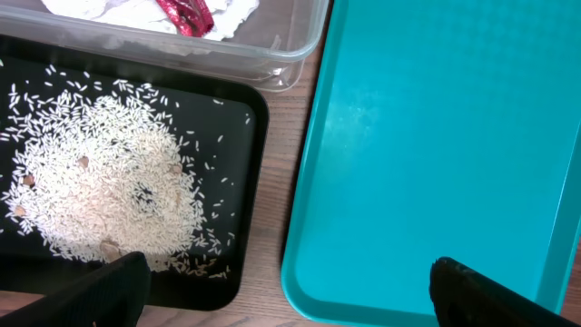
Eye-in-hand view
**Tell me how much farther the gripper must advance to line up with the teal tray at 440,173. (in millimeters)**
roughly 194 millimeters

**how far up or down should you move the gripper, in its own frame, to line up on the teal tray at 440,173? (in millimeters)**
68 millimeters down

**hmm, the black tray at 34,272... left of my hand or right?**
left

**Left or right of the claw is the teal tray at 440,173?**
right

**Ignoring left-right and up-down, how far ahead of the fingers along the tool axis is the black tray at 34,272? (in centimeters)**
roughly 11.3 centimeters

